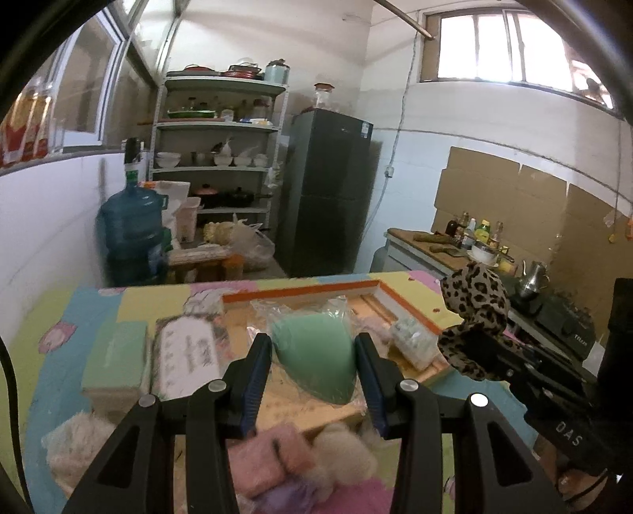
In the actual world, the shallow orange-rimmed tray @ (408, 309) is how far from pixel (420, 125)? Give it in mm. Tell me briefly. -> Roughly 1831 mm in a straight line.
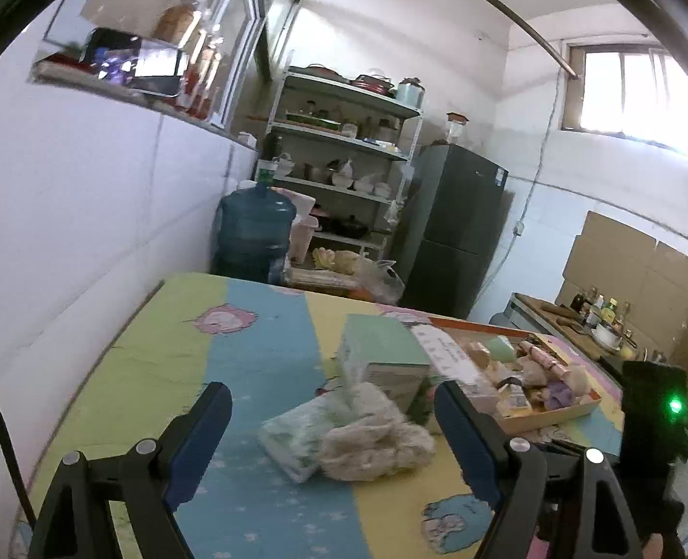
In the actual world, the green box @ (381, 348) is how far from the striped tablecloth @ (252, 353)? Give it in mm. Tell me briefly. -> Roughly 147 mm in a straight line.
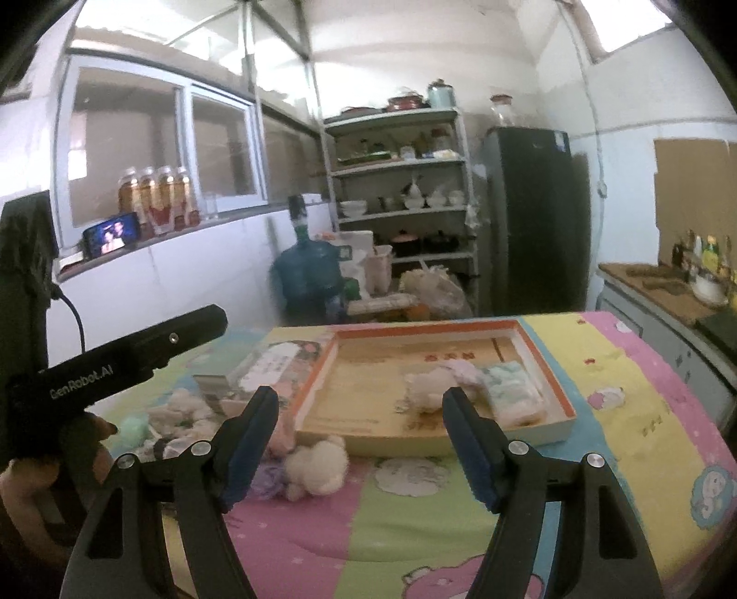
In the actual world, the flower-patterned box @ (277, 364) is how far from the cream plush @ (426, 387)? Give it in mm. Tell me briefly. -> Roughly 184 mm in a straight line.
